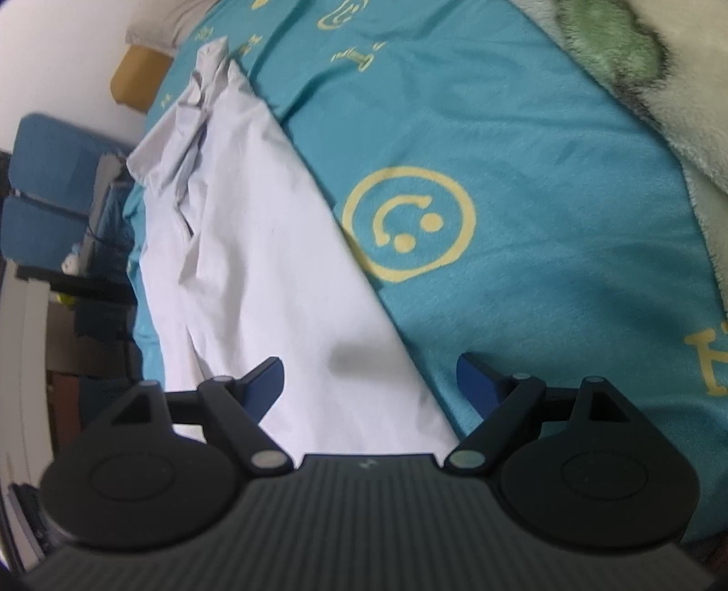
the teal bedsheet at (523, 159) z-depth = 16.7 centimetres
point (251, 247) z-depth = 24.5 centimetres
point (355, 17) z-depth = 29.3 centimetres
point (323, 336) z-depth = 19.4 centimetres
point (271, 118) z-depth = 27.2 centimetres
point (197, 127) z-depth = 34.6 centimetres
